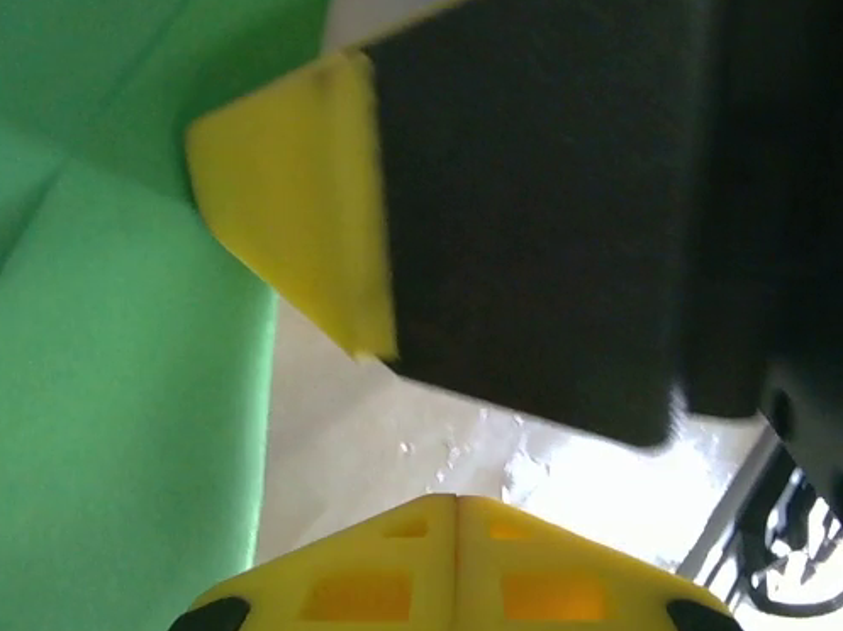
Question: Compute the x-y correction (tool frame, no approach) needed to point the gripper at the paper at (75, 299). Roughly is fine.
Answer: left: 2 inches, up: 1 inch

